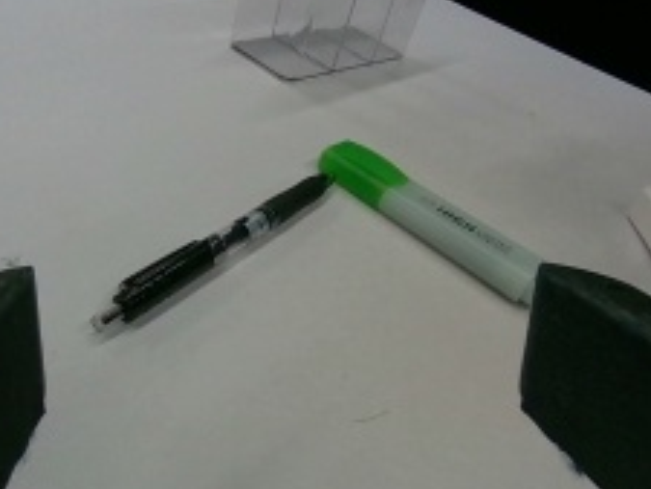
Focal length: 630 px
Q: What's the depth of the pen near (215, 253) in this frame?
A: 24.0 cm.
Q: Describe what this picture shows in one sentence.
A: A black pen and a marker with a green cap lie on a whitish surface between two dark gripper fingers, with a clear plastic object standing behind them.
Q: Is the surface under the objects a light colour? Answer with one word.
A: Yes
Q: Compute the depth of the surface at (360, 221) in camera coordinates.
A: It's about 29.9 cm away.
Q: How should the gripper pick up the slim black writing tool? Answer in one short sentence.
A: Close the jaws across the middle of its barrel and lift it gently.
